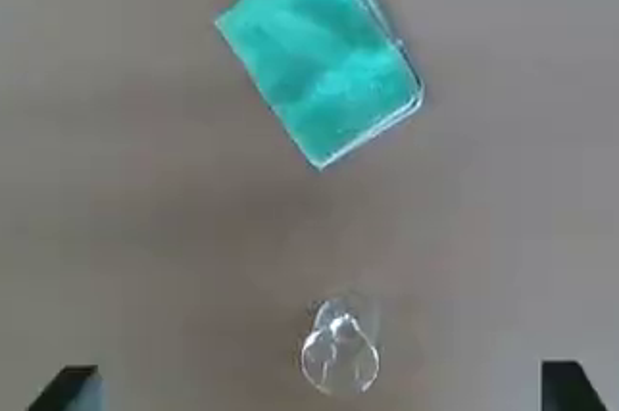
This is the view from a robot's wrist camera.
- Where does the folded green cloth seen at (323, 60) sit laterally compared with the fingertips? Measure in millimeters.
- Just about 29 mm left.
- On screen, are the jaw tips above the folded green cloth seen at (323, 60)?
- No.
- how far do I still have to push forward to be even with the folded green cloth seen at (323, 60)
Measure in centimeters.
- 43.9 cm.
